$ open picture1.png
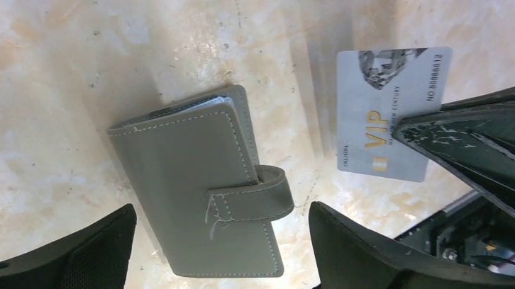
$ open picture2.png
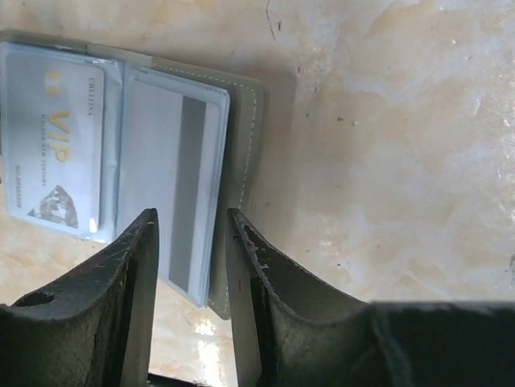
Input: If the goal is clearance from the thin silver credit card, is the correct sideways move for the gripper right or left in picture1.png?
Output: left
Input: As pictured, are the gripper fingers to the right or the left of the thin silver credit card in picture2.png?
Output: right
